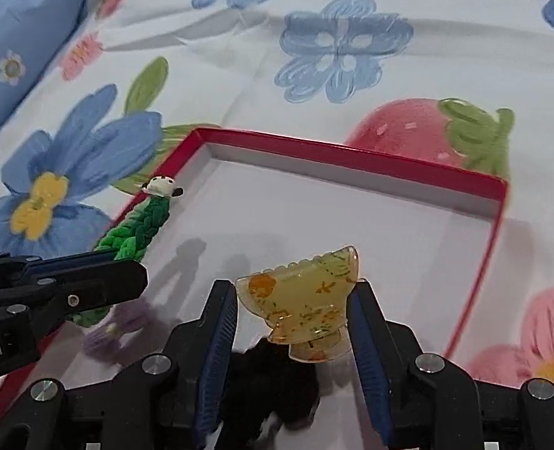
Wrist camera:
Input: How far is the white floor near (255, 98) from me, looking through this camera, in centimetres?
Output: 29.1 centimetres.
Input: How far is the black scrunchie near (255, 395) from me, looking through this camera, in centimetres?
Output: 14.4 centimetres.
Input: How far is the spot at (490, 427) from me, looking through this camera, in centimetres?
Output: 6.5 centimetres.
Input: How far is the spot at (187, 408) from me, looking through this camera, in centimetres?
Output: 7.5 centimetres.
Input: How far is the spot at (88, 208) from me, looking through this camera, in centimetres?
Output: 28.4 centimetres.
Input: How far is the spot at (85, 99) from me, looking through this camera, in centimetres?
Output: 38.5 centimetres.
